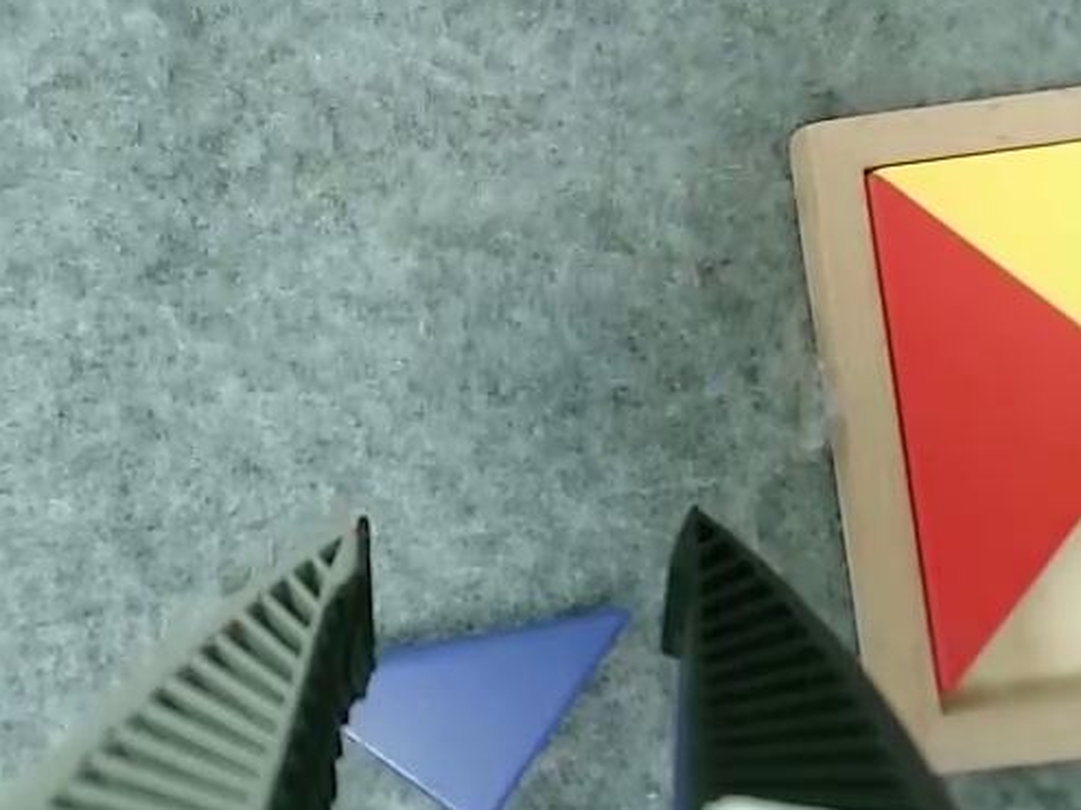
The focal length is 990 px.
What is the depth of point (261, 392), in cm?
19.6
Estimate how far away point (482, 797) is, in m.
0.18
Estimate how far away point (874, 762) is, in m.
0.08
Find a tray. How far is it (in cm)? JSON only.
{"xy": [834, 390], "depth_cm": 18.7}
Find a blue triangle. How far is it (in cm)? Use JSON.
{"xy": [478, 716], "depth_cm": 18.3}
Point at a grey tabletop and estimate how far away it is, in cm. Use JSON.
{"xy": [226, 213], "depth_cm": 19.7}
